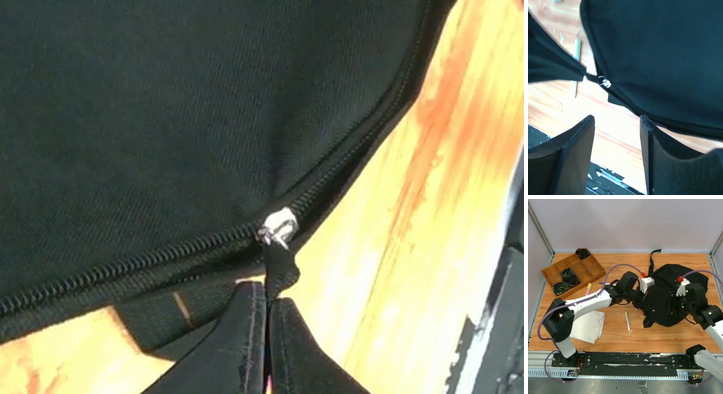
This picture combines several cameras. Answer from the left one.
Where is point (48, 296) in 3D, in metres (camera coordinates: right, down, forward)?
(-0.057, 0.027, 0.165)

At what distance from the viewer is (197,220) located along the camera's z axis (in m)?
0.183

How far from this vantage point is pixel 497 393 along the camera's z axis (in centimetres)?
36.1

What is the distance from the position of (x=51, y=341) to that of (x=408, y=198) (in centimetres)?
19.8

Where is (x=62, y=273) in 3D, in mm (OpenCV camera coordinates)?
(-54, 21, 169)

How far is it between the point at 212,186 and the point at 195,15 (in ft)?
0.185

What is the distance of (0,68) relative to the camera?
0.572ft

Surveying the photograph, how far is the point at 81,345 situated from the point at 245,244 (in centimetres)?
11.9

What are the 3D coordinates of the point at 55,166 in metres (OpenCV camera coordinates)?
(-0.058, -0.008, 0.177)

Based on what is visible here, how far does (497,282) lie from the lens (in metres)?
0.367

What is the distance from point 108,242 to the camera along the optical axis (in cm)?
17.5

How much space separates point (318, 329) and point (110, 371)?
10.5cm

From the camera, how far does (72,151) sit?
18.0 centimetres

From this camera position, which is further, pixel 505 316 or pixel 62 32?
pixel 505 316

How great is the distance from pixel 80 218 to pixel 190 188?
0.109ft

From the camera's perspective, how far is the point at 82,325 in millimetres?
261

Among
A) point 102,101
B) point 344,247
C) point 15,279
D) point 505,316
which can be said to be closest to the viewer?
point 15,279

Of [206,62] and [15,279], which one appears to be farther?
[206,62]

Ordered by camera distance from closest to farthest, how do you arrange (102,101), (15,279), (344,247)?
1. (15,279)
2. (102,101)
3. (344,247)

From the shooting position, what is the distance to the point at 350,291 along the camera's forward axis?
32.0cm

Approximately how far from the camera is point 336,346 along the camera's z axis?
314mm

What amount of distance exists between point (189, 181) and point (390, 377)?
195 mm

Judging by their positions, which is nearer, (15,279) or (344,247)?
(15,279)
